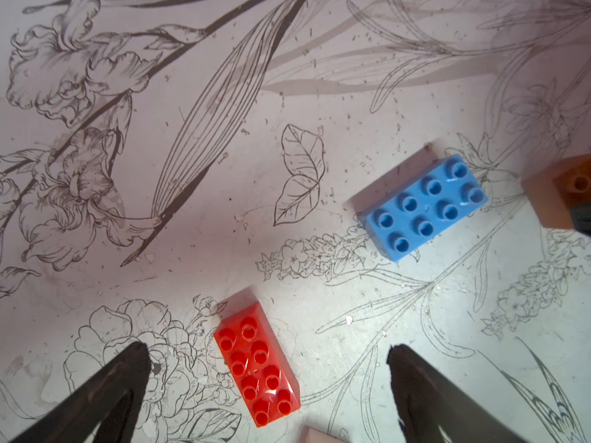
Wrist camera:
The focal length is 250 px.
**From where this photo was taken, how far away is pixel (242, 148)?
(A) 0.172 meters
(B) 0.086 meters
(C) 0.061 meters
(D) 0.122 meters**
A

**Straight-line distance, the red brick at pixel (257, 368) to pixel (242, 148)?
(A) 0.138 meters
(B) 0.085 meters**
A

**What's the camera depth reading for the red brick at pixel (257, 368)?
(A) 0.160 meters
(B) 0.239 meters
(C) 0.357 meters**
A

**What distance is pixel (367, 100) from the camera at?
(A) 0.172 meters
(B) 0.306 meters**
A

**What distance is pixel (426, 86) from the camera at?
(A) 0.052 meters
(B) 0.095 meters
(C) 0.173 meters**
C

